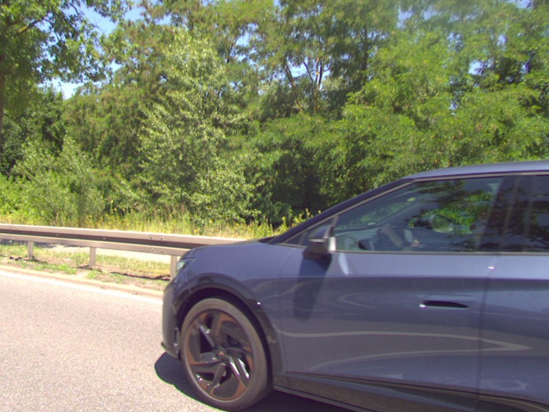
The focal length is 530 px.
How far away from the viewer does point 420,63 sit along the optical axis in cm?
1631

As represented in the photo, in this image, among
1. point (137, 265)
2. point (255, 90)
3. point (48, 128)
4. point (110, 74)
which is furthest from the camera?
point (48, 128)

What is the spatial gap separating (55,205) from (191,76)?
8146 millimetres

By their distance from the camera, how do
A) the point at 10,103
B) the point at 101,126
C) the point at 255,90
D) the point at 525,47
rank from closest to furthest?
the point at 10,103
the point at 525,47
the point at 101,126
the point at 255,90

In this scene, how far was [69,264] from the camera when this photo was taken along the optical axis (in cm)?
981

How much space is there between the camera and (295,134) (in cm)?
1920

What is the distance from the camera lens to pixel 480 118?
14.2 m

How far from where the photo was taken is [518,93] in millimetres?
15081

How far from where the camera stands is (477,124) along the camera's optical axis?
14.5 meters

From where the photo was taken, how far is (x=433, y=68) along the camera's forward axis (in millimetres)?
17034

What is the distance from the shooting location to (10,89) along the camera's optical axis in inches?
590

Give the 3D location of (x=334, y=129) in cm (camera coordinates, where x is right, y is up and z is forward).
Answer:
(212, 273, 1981)

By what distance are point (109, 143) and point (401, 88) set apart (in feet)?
58.5

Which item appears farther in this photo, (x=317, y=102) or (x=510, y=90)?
(x=317, y=102)

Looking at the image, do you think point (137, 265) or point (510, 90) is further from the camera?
point (510, 90)

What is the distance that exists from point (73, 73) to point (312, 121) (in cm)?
869

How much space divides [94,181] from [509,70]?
47.7 ft

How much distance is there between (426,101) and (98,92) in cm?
1958

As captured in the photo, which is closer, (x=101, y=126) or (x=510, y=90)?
(x=510, y=90)

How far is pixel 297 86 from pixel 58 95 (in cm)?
2181

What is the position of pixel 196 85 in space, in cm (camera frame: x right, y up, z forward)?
(-263, 394, 1751)

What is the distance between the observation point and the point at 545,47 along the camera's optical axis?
16.6 meters

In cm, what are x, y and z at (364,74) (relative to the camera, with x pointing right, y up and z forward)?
(352, 508, 2171)
